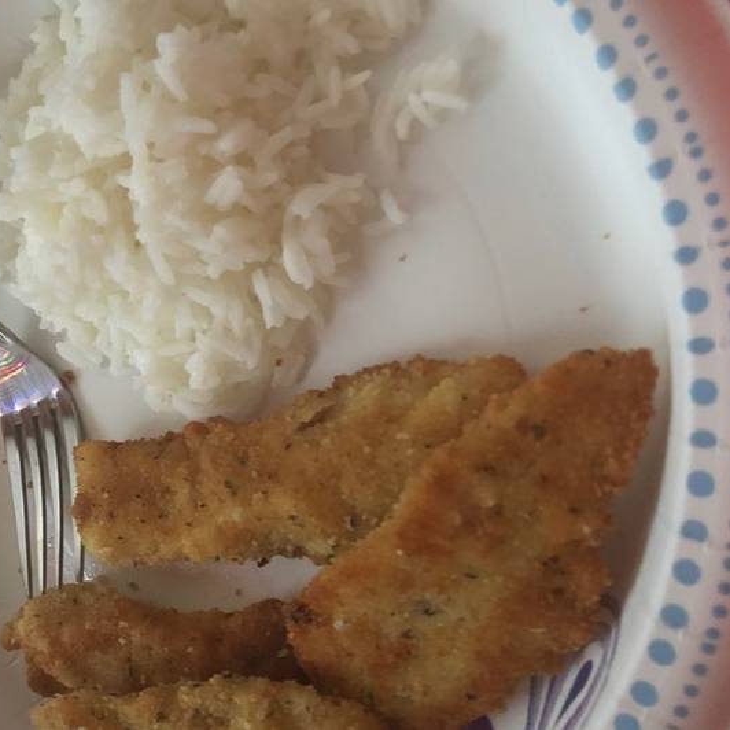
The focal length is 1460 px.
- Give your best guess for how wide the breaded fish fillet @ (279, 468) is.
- 3.6 centimetres.
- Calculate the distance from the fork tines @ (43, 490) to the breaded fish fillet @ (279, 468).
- 8.3 centimetres.
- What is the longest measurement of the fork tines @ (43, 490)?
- 5.2 centimetres.
